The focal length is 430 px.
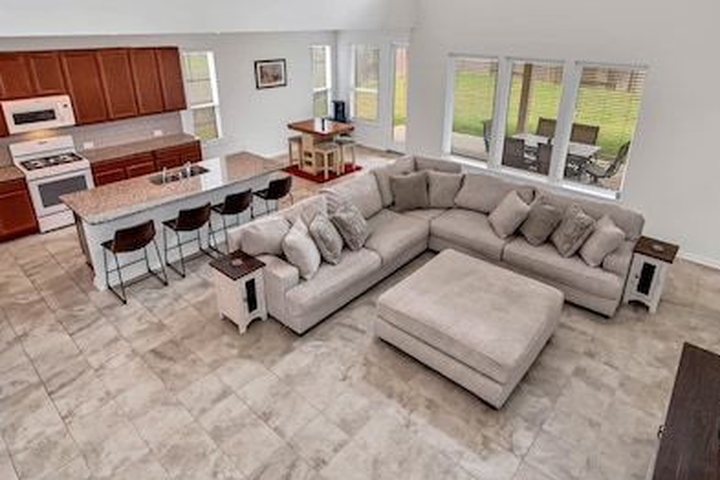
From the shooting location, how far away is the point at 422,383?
3.62 m

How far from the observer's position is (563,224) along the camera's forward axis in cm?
450

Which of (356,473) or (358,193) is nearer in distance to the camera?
(356,473)

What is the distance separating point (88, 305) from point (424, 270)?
3391 mm

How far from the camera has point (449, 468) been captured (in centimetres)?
301

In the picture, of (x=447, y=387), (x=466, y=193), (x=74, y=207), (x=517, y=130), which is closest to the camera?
(x=447, y=387)

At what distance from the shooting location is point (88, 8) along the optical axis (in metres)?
3.57

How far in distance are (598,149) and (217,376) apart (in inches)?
209

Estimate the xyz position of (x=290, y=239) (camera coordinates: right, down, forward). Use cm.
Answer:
(-64, -4, 405)

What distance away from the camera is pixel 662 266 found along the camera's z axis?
418cm

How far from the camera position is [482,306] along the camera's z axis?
144 inches

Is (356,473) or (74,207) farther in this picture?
(74,207)

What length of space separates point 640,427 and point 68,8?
553 cm

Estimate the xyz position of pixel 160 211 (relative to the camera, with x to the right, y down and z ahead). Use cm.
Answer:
(-226, -36, 497)

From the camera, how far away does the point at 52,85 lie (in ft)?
18.1

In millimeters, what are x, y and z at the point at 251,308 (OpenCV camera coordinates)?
(-1001, 600, 4174)

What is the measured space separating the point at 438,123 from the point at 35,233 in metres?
5.99

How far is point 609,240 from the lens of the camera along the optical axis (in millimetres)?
4199

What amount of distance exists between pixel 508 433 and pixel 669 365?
5.52 ft

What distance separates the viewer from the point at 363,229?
4580mm

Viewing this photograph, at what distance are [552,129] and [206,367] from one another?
5245mm

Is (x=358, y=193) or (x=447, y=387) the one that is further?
(x=358, y=193)

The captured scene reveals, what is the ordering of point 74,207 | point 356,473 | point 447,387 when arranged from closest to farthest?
1. point 356,473
2. point 447,387
3. point 74,207
